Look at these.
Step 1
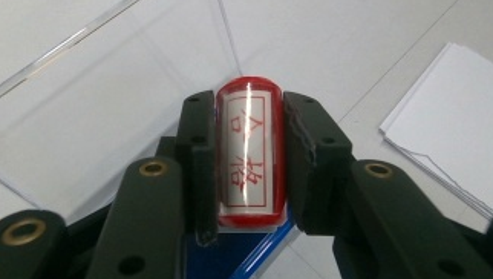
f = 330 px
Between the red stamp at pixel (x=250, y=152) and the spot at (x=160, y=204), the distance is 4 centimeters.
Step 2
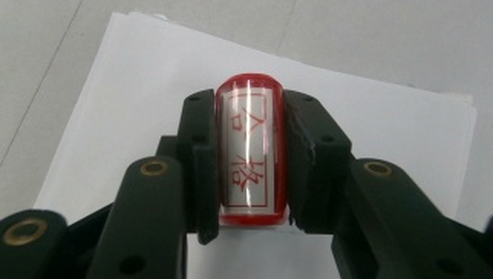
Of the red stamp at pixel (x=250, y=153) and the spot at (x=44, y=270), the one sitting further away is the red stamp at pixel (x=250, y=153).
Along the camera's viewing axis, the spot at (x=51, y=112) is 14 centimeters out.
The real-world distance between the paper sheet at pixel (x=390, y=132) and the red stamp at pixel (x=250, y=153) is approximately 7 centimeters.
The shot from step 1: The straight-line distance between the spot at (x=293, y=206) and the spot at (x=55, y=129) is 18 centimeters.
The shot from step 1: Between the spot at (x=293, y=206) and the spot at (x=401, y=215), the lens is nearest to the spot at (x=401, y=215).
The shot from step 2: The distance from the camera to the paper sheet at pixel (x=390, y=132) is 14 centimeters.
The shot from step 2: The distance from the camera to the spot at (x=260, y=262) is 12 centimeters.
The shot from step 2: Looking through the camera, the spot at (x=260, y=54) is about 14 centimeters away.
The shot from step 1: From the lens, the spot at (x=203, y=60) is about 24 centimeters away.
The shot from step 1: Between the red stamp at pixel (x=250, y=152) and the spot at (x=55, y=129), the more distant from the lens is the spot at (x=55, y=129).
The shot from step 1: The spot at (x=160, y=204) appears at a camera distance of 7 centimeters.
